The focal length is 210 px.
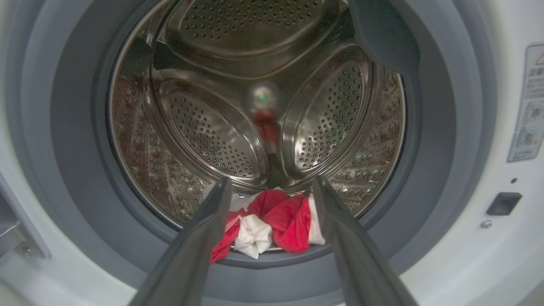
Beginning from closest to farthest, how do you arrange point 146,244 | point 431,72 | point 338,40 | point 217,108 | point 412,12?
point 412,12
point 431,72
point 146,244
point 338,40
point 217,108

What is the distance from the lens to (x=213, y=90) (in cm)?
47.3

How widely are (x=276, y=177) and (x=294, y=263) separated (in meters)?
0.298

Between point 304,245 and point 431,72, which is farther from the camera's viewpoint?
point 304,245

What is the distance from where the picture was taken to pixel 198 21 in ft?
1.285

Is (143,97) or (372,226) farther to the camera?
(143,97)

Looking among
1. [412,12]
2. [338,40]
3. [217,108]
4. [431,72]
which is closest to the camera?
[412,12]

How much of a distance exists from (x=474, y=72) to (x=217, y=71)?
17.15 inches

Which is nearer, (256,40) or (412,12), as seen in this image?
(412,12)

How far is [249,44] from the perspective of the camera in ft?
1.348

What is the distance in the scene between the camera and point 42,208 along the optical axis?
0.508ft

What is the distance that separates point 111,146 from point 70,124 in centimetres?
7.1

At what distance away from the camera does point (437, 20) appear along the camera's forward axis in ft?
0.333

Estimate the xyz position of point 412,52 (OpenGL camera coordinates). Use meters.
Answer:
(0.095, 0.076, -0.136)

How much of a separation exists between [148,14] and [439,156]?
25.7 centimetres

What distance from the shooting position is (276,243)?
0.286m

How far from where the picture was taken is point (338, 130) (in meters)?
0.488

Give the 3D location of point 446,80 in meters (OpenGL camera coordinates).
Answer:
(0.107, 0.052, -0.121)

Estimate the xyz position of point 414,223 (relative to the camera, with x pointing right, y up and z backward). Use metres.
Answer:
(0.127, -0.053, -0.182)

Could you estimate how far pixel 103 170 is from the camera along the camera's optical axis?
0.195 metres

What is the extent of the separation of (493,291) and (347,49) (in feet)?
1.371

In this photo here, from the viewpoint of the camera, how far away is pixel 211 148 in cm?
54.7

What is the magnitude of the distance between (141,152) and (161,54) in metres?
0.211
